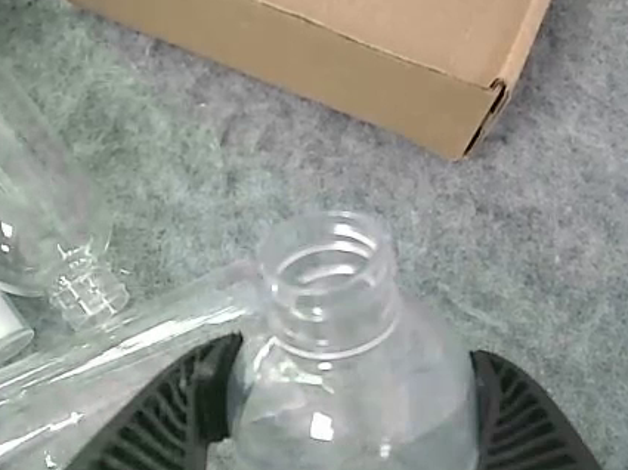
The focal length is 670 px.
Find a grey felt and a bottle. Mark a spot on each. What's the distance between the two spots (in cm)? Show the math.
Grey felt: at (618, 244), depth ≈ 22.3 cm
Bottle: at (352, 404), depth ≈ 11.4 cm
Gap across the image ≈ 9.7 cm
Depth gap = 22.3 − 11.4 = 10.9 cm
Total distance = √(gap across the image² + depth gap²) = √(9.7² + 10.9²) = 14.6 cm
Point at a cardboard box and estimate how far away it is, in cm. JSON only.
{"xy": [395, 12], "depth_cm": 23.8}
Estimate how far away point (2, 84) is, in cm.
23.1
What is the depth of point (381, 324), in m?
0.116
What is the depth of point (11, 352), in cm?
21.3
